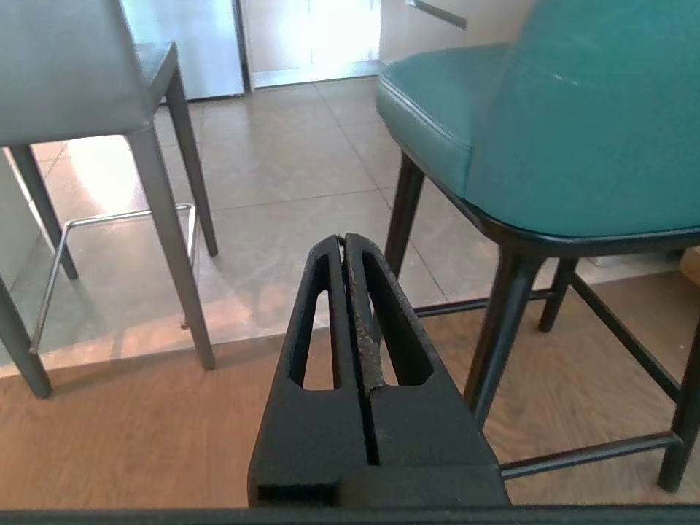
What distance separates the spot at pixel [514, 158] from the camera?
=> I'd estimate 16 inches.
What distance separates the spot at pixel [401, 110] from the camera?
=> I'd estimate 23 inches.
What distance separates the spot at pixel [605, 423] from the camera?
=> I'd estimate 37 inches.
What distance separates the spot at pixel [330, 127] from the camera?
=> I'd estimate 84 inches.
